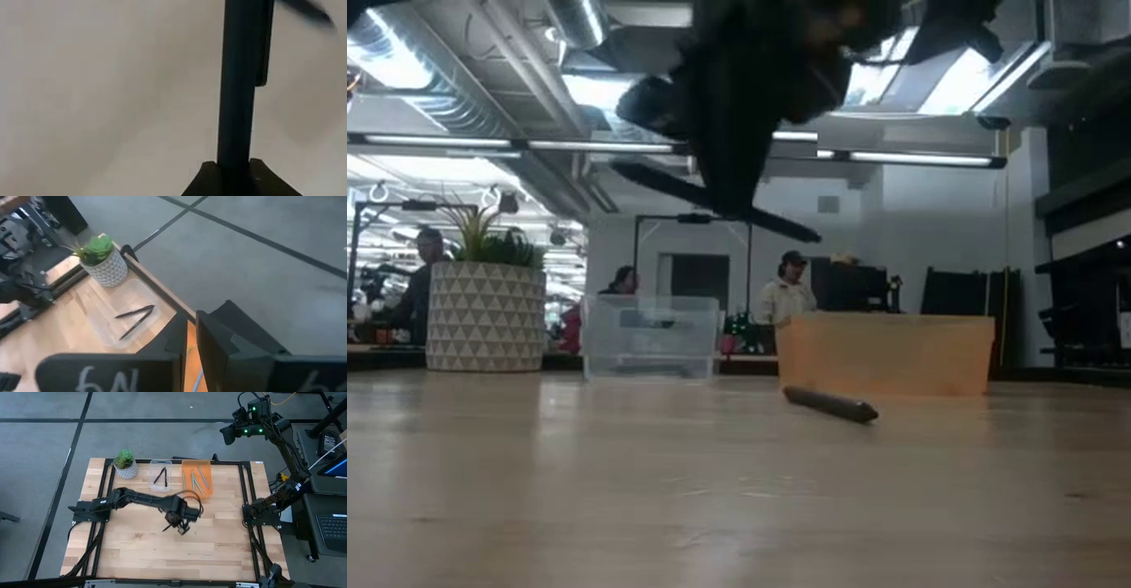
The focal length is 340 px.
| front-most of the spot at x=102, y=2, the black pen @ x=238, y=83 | the black pen @ x=238, y=83 |
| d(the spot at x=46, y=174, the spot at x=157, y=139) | 8.4 cm |
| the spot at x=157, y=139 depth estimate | 22.7 cm |
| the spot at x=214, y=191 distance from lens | 7.7 cm |
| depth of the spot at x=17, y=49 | 21.1 cm |
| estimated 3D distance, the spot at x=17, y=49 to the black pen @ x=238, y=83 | 16.7 cm |
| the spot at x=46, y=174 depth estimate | 23.9 cm |
